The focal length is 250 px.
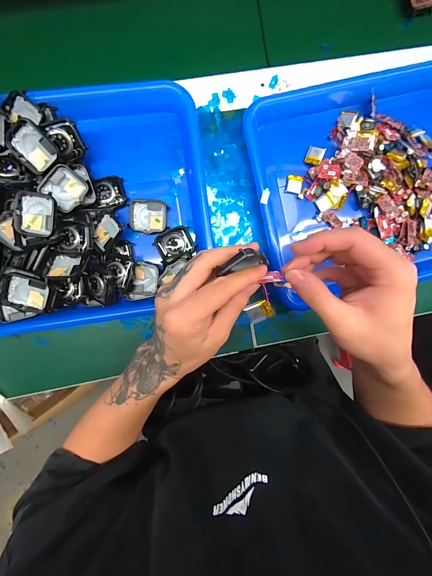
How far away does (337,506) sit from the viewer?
206 mm

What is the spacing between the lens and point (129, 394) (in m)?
0.25

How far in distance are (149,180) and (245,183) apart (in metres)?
0.12

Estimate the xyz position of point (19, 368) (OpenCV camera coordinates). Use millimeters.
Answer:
(-253, 103, 319)

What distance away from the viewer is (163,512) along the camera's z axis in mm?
223

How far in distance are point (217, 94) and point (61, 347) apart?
36.9cm

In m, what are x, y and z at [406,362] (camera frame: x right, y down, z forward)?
(0.159, 0.062, 0.207)

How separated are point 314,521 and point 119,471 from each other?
0.20 m

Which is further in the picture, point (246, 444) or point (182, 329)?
point (246, 444)

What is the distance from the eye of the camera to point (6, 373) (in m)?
0.32

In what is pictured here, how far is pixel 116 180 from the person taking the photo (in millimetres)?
289

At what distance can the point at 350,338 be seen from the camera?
194 mm

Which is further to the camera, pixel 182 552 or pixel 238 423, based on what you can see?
pixel 238 423

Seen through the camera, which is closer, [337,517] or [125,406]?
[337,517]

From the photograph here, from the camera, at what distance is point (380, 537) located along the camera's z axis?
0.18m

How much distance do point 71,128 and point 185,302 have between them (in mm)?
225

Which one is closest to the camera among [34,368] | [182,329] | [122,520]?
[182,329]

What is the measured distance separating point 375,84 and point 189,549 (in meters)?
0.50

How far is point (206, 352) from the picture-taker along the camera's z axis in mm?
216

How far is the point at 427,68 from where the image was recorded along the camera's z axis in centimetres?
29.1

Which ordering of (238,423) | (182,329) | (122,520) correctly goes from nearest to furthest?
(182,329) → (122,520) → (238,423)

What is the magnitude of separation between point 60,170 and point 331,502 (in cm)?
40.8

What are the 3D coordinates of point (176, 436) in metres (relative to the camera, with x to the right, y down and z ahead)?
(-0.048, 0.180, 0.301)
